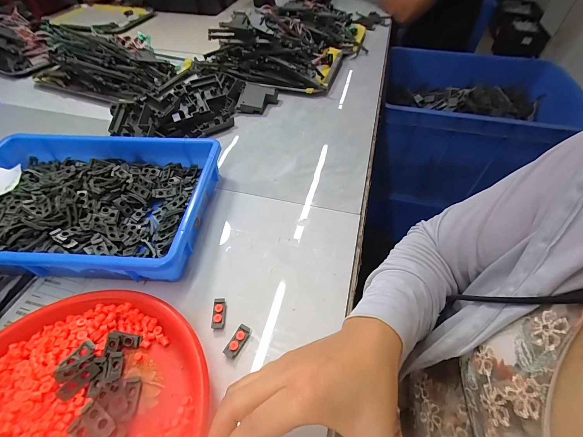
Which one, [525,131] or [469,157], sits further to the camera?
[469,157]

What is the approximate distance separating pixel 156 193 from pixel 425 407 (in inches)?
17.60

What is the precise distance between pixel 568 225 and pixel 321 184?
0.329 m

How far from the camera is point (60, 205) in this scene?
389 mm

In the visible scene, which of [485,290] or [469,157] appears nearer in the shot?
[485,290]

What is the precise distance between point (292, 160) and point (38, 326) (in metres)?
0.424

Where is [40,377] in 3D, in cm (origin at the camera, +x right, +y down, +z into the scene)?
(-24.7, 15.6, 27.3)

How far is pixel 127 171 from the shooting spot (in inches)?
18.49

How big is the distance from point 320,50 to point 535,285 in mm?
842

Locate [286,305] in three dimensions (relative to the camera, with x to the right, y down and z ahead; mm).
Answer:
(-6, 106, 337)

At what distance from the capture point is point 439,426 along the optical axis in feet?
0.861

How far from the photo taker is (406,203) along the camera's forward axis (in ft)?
3.437

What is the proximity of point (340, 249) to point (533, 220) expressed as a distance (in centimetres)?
22.2

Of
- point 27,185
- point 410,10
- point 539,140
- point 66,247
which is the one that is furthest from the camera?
point 410,10

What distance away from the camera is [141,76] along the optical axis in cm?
67.8

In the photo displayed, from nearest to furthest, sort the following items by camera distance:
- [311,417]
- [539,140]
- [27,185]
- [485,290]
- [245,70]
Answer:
[311,417] < [485,290] < [27,185] < [245,70] < [539,140]

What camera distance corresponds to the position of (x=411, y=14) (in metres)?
1.107

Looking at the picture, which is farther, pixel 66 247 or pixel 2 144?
pixel 2 144

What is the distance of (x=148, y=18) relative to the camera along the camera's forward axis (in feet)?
3.723

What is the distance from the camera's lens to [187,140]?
1.521 feet

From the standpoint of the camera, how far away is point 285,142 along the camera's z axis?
0.562 metres

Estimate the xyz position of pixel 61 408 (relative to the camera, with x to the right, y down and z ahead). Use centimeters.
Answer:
(-21.8, 18.1, 26.4)

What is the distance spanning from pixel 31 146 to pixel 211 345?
496mm
